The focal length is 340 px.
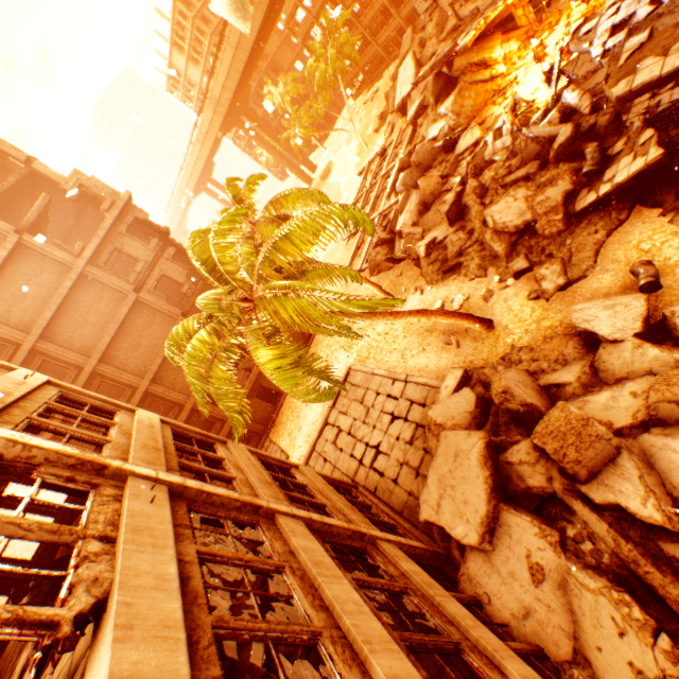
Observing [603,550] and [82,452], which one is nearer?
[82,452]

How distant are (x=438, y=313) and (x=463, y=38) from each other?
58.1 ft

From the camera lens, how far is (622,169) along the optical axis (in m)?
10.5

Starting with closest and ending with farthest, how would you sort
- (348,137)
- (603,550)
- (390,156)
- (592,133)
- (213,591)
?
(603,550), (213,591), (592,133), (390,156), (348,137)

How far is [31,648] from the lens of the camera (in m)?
3.33

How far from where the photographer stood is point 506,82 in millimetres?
19375

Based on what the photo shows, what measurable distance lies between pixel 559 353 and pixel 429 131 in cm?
1946

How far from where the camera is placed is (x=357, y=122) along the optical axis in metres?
53.3

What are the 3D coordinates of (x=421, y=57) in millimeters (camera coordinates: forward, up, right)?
(29328, 24333, 7103)

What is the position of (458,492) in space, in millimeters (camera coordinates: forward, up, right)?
(9008, -4068, 3167)

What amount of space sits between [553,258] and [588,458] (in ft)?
25.7

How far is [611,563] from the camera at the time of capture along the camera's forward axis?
6.61 metres

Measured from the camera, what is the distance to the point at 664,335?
8.80 metres

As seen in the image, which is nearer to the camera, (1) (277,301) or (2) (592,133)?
(1) (277,301)

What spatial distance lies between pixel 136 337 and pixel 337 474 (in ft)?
50.9

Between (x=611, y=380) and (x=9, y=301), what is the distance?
27.4 meters

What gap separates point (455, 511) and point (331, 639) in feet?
18.5

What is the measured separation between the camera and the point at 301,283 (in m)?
8.72

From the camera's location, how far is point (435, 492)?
31.9 ft

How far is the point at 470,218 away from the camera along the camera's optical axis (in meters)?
16.0

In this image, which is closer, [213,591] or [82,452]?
[82,452]

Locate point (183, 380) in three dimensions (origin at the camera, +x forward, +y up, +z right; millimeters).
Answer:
(23266, -2799, -10724)

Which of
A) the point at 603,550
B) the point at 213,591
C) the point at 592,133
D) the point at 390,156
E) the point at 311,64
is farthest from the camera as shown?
the point at 311,64
